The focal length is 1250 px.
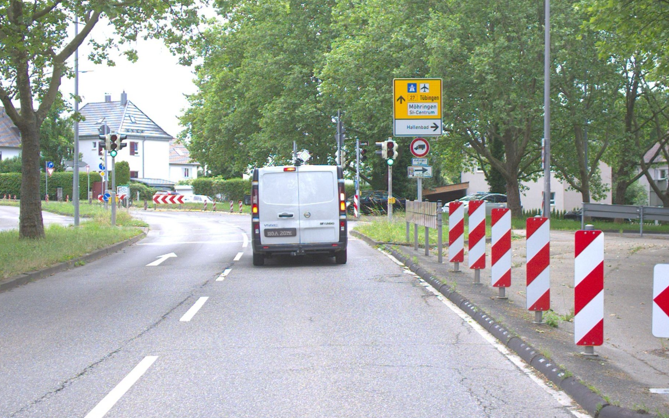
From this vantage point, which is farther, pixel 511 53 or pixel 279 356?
pixel 511 53

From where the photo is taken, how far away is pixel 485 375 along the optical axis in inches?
411

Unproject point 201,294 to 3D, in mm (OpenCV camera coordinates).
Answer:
(-1955, 1249, 18344)

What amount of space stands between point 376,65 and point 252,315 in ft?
150

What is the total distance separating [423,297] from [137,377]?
7.65 metres

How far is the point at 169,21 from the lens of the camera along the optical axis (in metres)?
37.2

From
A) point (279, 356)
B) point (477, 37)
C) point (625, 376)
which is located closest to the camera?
point (625, 376)

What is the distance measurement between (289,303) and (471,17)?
3836 centimetres

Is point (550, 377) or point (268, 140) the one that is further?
point (268, 140)

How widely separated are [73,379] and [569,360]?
166 inches

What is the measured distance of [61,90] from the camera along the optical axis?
3156 cm

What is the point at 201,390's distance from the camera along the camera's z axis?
9699 mm

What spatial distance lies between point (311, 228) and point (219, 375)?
13000 millimetres

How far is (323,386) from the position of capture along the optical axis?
9.81 metres

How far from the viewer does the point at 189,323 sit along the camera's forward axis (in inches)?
568

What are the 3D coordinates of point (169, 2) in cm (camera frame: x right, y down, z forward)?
(-490, -611, 3716)

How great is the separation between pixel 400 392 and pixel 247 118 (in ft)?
229

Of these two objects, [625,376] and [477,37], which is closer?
[625,376]

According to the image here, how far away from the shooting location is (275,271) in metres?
23.1

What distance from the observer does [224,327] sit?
1402cm

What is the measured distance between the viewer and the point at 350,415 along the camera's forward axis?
8599mm

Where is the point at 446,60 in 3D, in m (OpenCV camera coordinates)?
(4.70, -6.18, 52.59)

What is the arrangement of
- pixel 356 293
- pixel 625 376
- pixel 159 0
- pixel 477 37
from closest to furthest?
1. pixel 625 376
2. pixel 356 293
3. pixel 159 0
4. pixel 477 37
